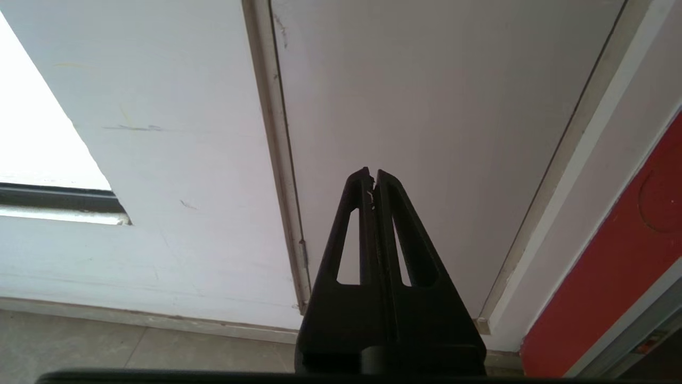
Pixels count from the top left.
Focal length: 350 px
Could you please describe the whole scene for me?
A black two-fingered gripper points toward a pale wall with a flat, framed panel that looks like a door. A bright opening with a dark lower edge is on the left, and a red surface is on the right. A tiled floor runs along the bottom of the view.
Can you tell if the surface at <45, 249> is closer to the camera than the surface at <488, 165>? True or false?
false
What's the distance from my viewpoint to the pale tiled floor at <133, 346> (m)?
1.175 m
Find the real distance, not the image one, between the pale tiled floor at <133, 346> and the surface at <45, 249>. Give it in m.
0.424 m
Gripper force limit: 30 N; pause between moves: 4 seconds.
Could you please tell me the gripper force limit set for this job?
30 N
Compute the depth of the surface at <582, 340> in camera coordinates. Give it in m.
0.710 m
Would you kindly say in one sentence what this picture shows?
The picture shows a black gripper in front of a scuffed, pale wall and a framed, door-like panel, with a red surface to the right.
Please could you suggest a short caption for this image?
Black gripper facing a pale, door-like panel
